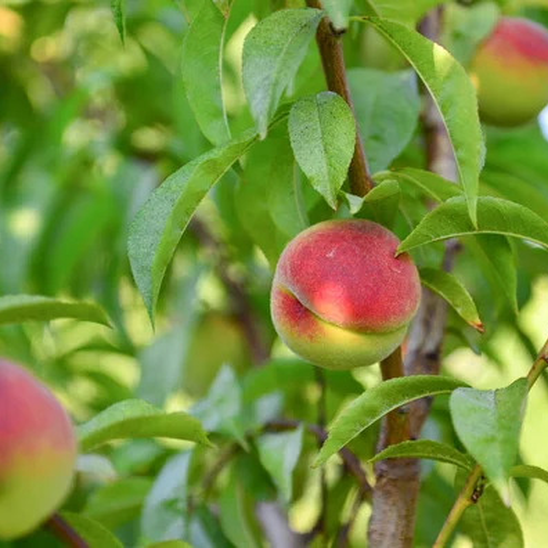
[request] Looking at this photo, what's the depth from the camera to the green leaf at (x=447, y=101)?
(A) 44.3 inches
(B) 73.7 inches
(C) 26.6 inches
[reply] C
